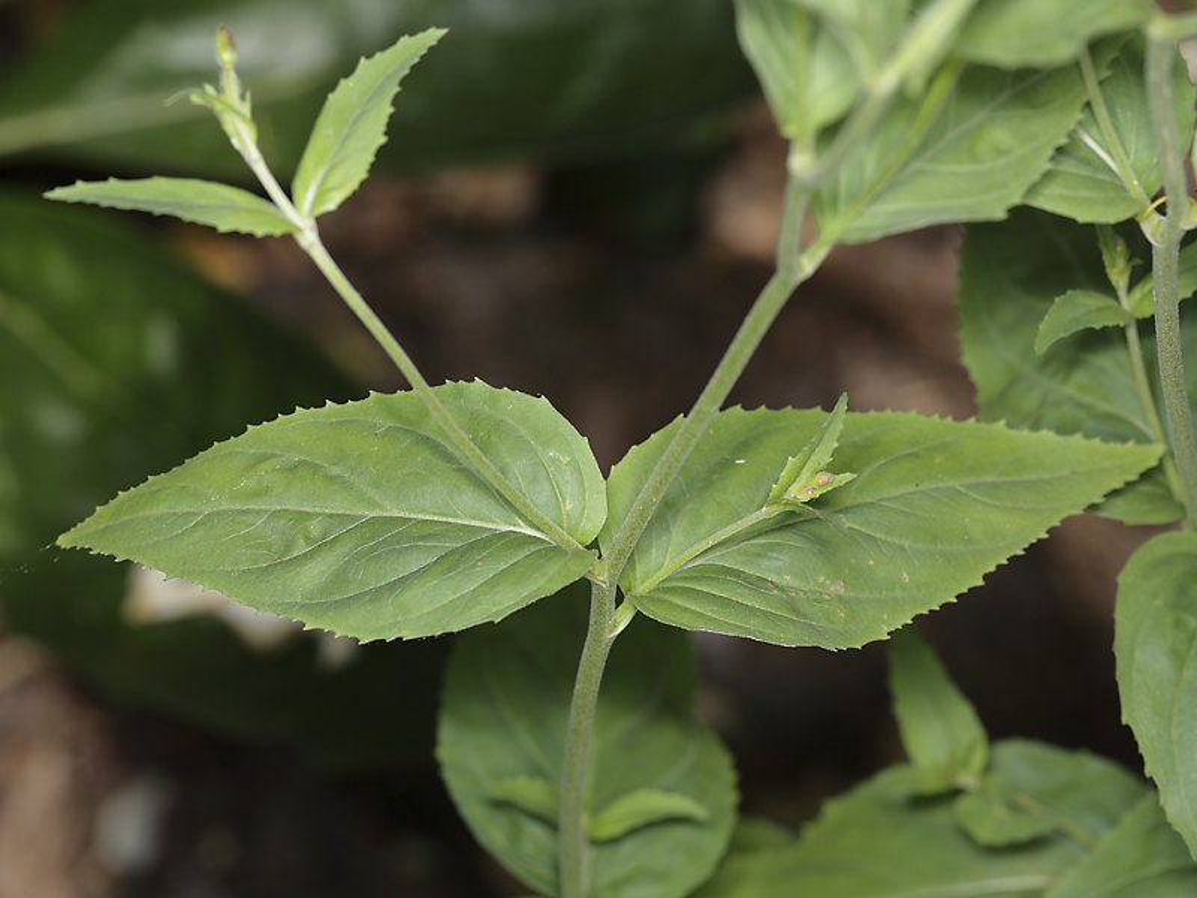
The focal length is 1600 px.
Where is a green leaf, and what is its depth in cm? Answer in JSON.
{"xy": [847, 530], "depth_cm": 16.8}
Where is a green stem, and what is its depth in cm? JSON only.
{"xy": [392, 346], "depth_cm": 15.1}
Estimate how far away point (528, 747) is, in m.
0.22
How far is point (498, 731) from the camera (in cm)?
21.7
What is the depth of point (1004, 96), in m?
0.16
